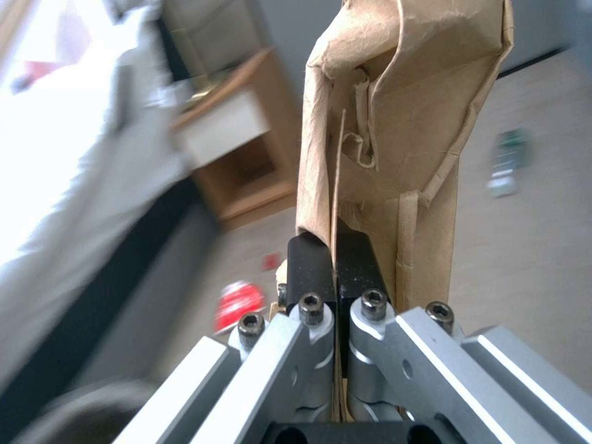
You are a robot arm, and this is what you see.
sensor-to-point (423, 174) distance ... 6 in
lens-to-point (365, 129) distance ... 6 in
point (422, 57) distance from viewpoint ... 5 in
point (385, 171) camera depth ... 6 in
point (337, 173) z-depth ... 5 in
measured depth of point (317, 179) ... 5 in
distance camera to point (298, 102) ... 49 in
